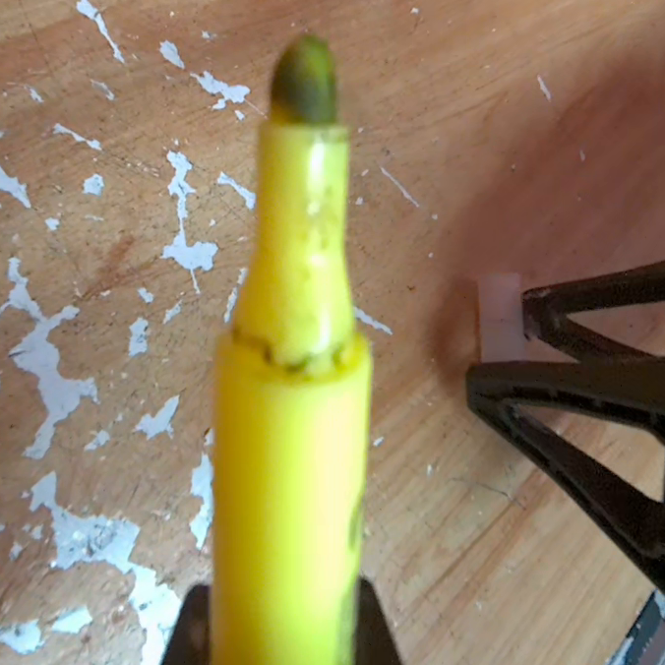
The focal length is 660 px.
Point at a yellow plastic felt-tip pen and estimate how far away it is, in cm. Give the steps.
Location: (291, 359)
Edges: (215, 443), (366, 448)
Size in the image = sqrt((366 - 215)^2 + (448 - 443)^2) = 151 px
Actual size: about 1.5 cm
Depth = focal length * actual size / size in the image = 660 * 1.5 / 151 = 6.6 cm
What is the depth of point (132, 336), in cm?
19.1
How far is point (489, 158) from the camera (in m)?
0.276
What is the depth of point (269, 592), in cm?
6.5
